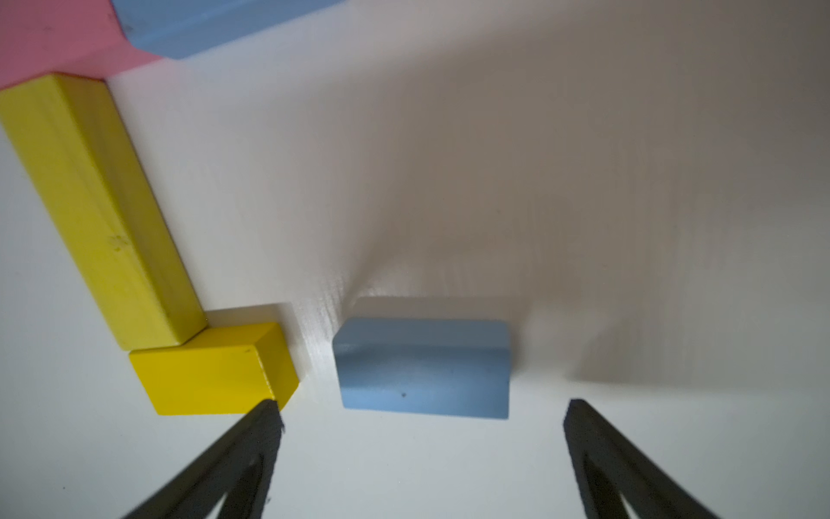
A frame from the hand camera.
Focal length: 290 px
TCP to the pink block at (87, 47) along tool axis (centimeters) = 3.4
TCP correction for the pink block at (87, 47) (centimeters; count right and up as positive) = -9.3, 10.0
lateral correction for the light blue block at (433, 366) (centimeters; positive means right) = 0.5
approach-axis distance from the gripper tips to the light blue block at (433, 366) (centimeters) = 0.8
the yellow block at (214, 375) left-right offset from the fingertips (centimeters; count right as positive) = -8.1
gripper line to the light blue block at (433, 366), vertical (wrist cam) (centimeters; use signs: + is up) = 1.5
